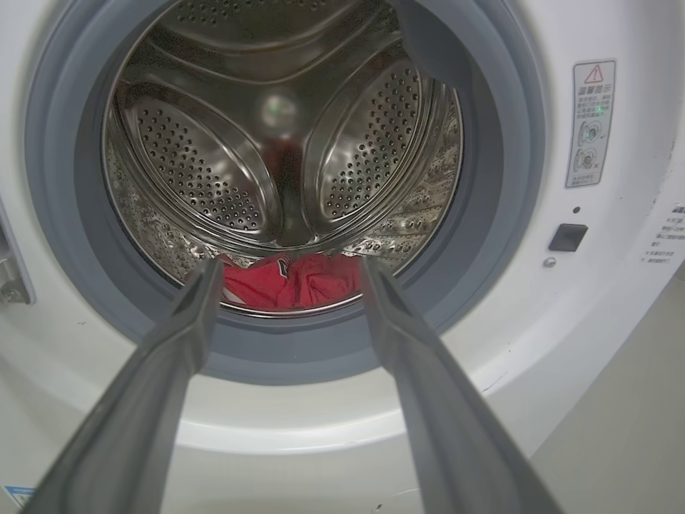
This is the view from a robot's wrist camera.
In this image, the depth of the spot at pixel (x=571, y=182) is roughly 0.262 m.
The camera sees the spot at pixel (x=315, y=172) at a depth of 0.633 m.
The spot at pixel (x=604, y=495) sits 0.624 m from the camera.
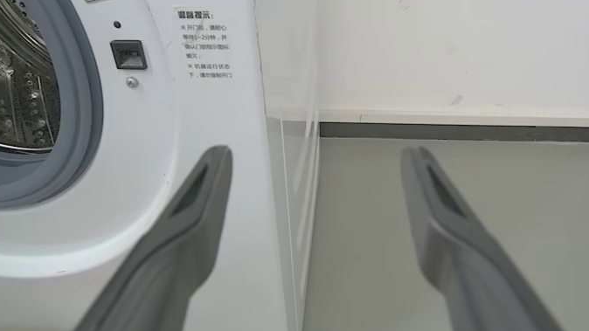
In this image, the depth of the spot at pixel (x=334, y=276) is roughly 0.741 m.
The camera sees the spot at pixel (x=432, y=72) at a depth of 0.911 m.
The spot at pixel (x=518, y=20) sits 0.813 m from the camera.
